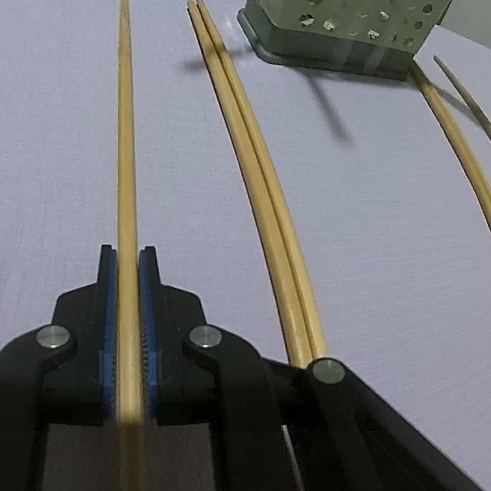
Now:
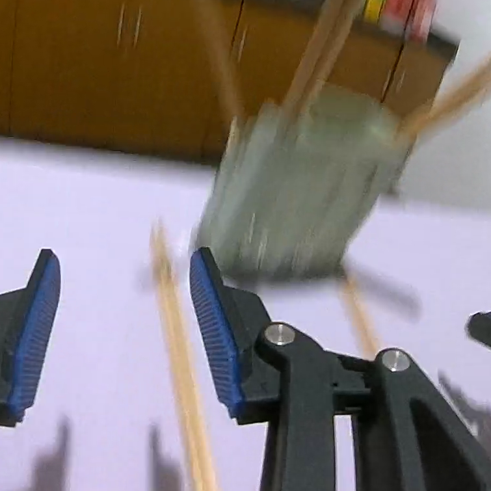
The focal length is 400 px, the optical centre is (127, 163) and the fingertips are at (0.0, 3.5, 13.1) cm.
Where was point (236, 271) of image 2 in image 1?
[300, 58]
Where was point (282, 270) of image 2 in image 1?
[351, 64]
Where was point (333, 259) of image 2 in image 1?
[407, 60]
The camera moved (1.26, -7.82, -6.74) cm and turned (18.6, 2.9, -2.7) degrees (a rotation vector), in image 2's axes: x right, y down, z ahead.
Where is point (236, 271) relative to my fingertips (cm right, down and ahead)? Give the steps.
Match in image 1: (300, 58)
Lens distortion: too large to triangulate
Depth by eye ≈ 29.8 cm
Right of the camera ≈ 8.6 cm
Down from the camera ≈ 8.5 cm
From the fingertips = (right, down, depth) - fingertips = (8.6, 8.5, 29.8) - (0.0, 3.5, 13.1) = (8.6, 5.0, 16.7) cm
If I closed now, would that point be between the fingertips? no
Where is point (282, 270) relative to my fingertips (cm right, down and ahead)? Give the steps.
Match in image 1: (351, 64)
Lens distortion: too large to triangulate
Depth by eye ≈ 30.5 cm
Right of the camera ≈ 12.9 cm
Down from the camera ≈ 8.9 cm
From the fingertips = (right, down, depth) - fingertips = (12.9, 8.9, 30.5) - (0.0, 3.5, 13.1) = (12.9, 5.4, 17.4) cm
If I closed now, would that point be between the fingertips? no
